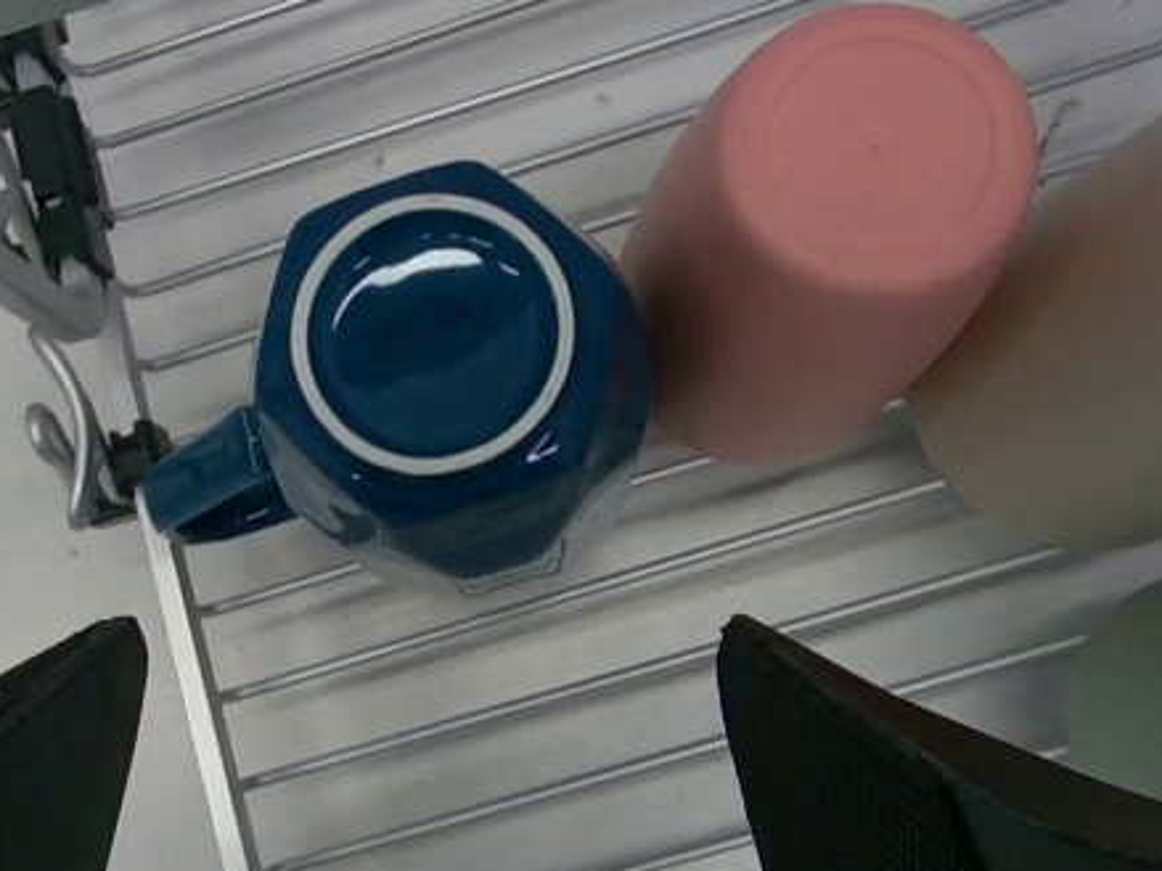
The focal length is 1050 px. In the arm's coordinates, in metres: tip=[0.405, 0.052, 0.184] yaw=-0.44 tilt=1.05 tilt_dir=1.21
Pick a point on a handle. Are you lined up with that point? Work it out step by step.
Handle: at (210, 493)
Where the gripper would land if lowered vertically: (508, 658)
Error right in the image ≈ -0.054 m
Error up in the image ≈ 0.031 m
Image right, in the arm's axes = (cos(yaw), sin(yaw)) = (cos(-0.44), sin(-0.44)) = (0.905, -0.426)
Image up, in the arm's axes = (-sin(yaw), cos(yaw)) = (0.426, 0.905)
Move = error right × image right + error up × image up = -0.054 × (0.905, -0.426) + 0.031 × (0.426, 0.905) = (-0.036, 0.051) m
Goal = tip + move = (0.405, 0.052) + (-0.036, 0.051) = (0.369, 0.103) m
Length of the move = √((-0.036)² + 0.051²) = 0.062 m
Lined up (within 0.02 m)? 0.062 ≥ 0.02, so no
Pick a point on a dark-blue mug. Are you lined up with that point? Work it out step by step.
Dark-blue mug: at (446, 414)
Where the gripper would land if lowered vertically: (508, 658)
Error right in the image ≈ 0.001 m
Error up in the image ≈ 0.035 m
Image right, in the arm's axes = (cos(yaw), sin(yaw)) = (cos(-0.44), sin(-0.44)) = (0.905, -0.426)
Image up, in the arm's axes = (-sin(yaw), cos(yaw)) = (0.426, 0.905)
Move = error right × image right + error up × image up = 0.001 × (0.905, -0.426) + 0.035 × (0.426, 0.905) = (0.016, 0.031) m
Goal = tip + move = (0.405, 0.052) + (0.016, 0.031) = (0.421, 0.083) m
Length of the move = √(0.016² + 0.031²) = 0.035 m
Lined up (within 0.02 m)? 0.035 ≥ 0.02, so no
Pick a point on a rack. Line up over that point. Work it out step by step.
Rack: at (475, 803)
Where the gripper would land if lowered vertically: (508, 658)
Error right in the image ≈ -0.010 m
Error up in the image ≈ -0.044 m
Image right, in the arm's axes = (cos(yaw), sin(yaw)) = (cos(-0.44), sin(-0.44)) = (0.905, -0.426)
Image up, in the arm's axes = (-sin(yaw), cos(yaw)) = (0.426, 0.905)
Move = error right × image right + error up × image up = -0.010 × (0.905, -0.426) + (-0.044) × (0.426, 0.905) = (-0.028, -0.036) m
Goal = tip + move = (0.405, 0.052) + (-0.028, -0.036) = (0.377, 0.016) m
Length of the move = √((-0.028)² + (-0.036)²) = 0.046 m
Already lined up (within 0.02 m)? 0.046 ≥ 0.02, so no
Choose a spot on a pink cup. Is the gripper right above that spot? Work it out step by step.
Pink cup: at (832, 215)
Where the gripper would land if lowered vertically: (508, 658)
Error right in the image ≈ 0.065 m
Error up in the image ≈ 0.067 m
Image right, in the arm's axes = (cos(yaw), sin(yaw)) = (cos(-0.44), sin(-0.44)) = (0.905, -0.426)
Image up, in the arm's axes = (-sin(yaw), cos(yaw)) = (0.426, 0.905)
Move = error right × image right + error up × image up = 0.065 × (0.905, -0.426) + 0.067 × (0.426, 0.905) = (0.087, 0.033) m
Goal = tip + move = (0.405, 0.052) + (0.087, 0.033) = (0.492, 0.085) m
Length of the move = √(0.087² + 0.033²) = 0.093 m
Lined up (within 0.02 m)? 0.093 ≥ 0.02, so no
